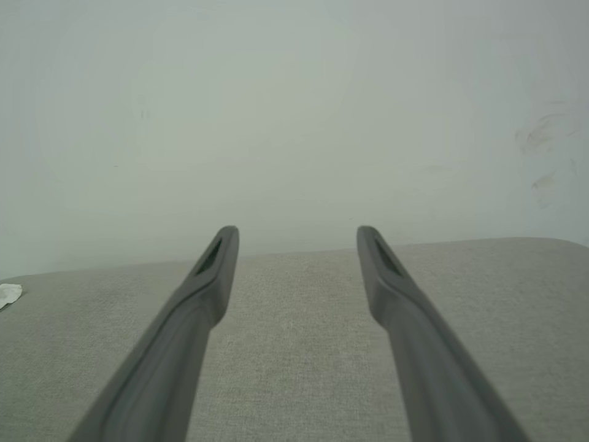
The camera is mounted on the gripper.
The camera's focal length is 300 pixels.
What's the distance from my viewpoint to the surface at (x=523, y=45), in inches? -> 19 in
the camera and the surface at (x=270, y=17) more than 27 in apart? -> no
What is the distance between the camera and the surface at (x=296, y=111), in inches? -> 22 in
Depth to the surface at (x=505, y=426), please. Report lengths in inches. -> 2 in
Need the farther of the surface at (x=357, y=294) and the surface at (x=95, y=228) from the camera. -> the surface at (x=95, y=228)
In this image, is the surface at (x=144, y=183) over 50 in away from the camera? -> no
